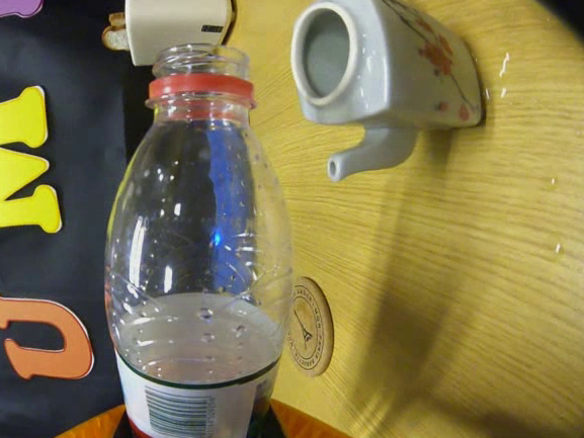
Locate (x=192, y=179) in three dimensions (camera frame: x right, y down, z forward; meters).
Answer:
(-0.024, -0.011, 0.076)

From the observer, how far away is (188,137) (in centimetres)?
7.9

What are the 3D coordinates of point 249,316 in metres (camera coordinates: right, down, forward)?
(-0.010, 0.029, 0.080)

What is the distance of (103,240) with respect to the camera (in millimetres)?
560

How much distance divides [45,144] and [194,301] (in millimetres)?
633

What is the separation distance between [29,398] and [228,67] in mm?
998

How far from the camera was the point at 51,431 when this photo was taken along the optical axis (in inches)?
21.58

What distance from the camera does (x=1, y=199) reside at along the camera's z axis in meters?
0.460

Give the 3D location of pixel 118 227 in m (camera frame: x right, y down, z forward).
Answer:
(-0.045, 0.001, 0.076)

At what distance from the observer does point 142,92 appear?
53.6cm

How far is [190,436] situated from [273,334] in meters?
0.048

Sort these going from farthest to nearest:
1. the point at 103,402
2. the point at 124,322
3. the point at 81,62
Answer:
the point at 103,402
the point at 81,62
the point at 124,322

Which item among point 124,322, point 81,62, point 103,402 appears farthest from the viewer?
point 103,402

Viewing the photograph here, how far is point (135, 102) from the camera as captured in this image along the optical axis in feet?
1.755

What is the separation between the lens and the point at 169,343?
0.072 metres

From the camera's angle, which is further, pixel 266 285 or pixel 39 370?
pixel 39 370

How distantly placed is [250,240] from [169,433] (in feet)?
0.248

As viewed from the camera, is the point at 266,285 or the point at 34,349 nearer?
the point at 266,285

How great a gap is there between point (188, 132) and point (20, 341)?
823mm

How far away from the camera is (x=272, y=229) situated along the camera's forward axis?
8.6 centimetres

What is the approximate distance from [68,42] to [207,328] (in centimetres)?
71.0

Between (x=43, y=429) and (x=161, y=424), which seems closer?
(x=161, y=424)

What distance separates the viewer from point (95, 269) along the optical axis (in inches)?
22.18
